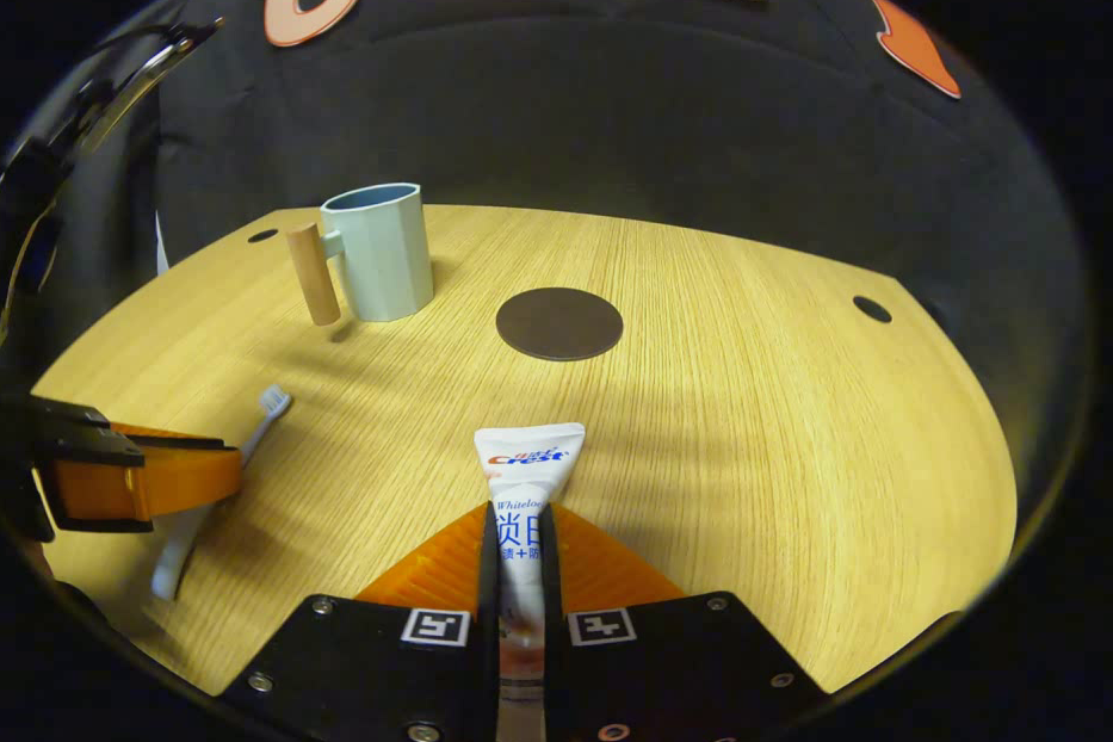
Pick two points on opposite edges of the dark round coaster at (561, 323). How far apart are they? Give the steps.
Actual span ≈ 9.0 cm
Edge pixels: (496, 324), (623, 324)
Span in the image = 623 - 496 = 127 px
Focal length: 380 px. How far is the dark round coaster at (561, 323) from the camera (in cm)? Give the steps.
Depth = focal length * actual span / span in the image = 380 * 9.0 / 127 = 26.9 cm
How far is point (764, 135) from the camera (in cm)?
28.7
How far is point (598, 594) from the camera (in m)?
0.079
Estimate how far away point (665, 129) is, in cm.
33.3
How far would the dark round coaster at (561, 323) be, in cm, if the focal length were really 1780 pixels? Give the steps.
Depth = focal length * actual span / span in the image = 1780 * 9.0 / 127 = 126.1 cm
